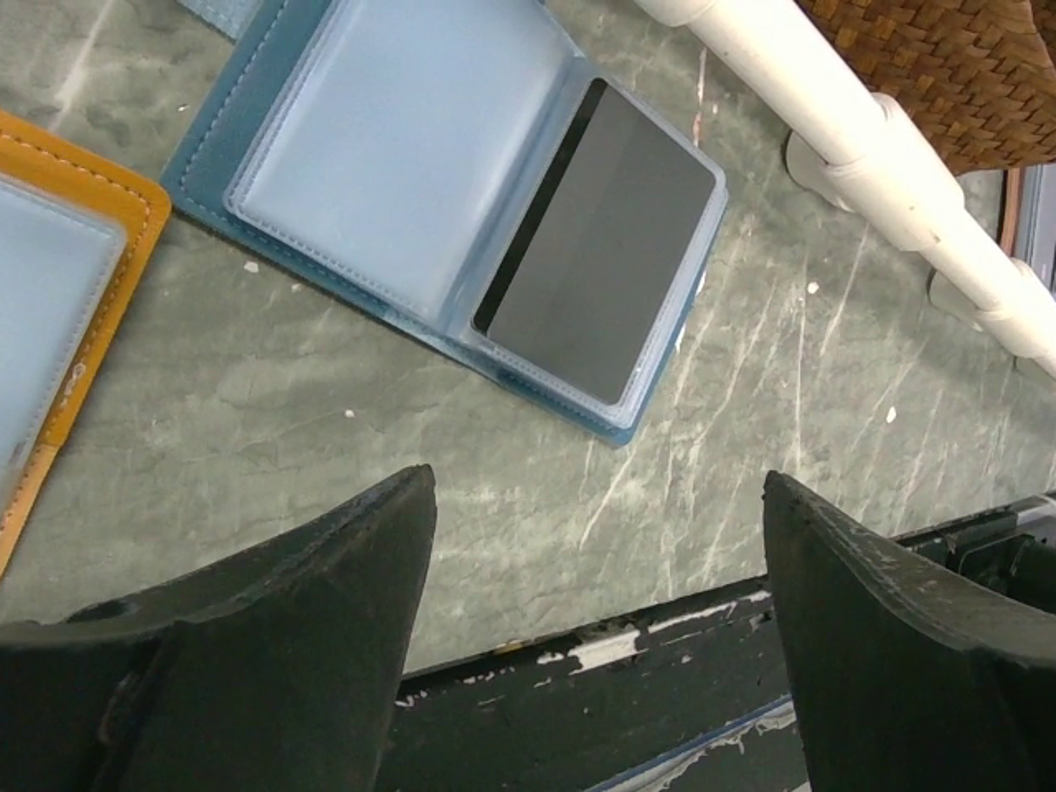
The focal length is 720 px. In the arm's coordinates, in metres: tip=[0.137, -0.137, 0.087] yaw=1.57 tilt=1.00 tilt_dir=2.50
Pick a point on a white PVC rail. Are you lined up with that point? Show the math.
White PVC rail: pixel (863, 157)
Spot straight below the gripper: (417, 428)
Gap right in the image ≈ 0.135 m
Gap up in the image ≈ 0.087 m
Image right, in the arm's axes = (cos(yaw), sin(yaw)) = (cos(1.57), sin(1.57)) = (0.001, 1.000)
Image up, in the arm's axes = (-sin(yaw), cos(yaw)) = (-1.000, 0.001)
Move = gap right · image right + gap up · image up = 0.135 · (0.001, 1.000) + 0.087 · (-1.000, 0.001) = (-0.087, 0.135) m
New position = tip + move = (0.137, -0.137) + (-0.087, 0.135) = (0.050, -0.002) m
Length of the move = √((-0.087)² + 0.135²) = 0.161 m
Lined up (within 0.02 m)? 0.161 ≥ 0.02, so no
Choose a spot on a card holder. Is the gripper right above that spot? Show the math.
Card holder: pixel (393, 108)
Spot straight below the gripper: (417, 428)
Gap right in the image ≈ -0.012 m
Gap up in the image ≈ 0.085 m
Image right, in the arm's axes = (cos(yaw), sin(yaw)) = (cos(1.57), sin(1.57)) = (0.001, 1.000)
Image up, in the arm's axes = (-sin(yaw), cos(yaw)) = (-1.000, 0.001)
Move = gap right · image right + gap up · image up = -0.012 · (0.001, 1.000) + 0.085 · (-1.000, 0.001) = (-0.085, -0.012) m
New position = tip + move = (0.137, -0.137) + (-0.085, -0.012) = (0.052, -0.149) m
Length of the move = √((-0.085)² + (-0.012)²) = 0.086 m
Lined up (within 0.02 m)? 0.086 ≥ 0.02, so no
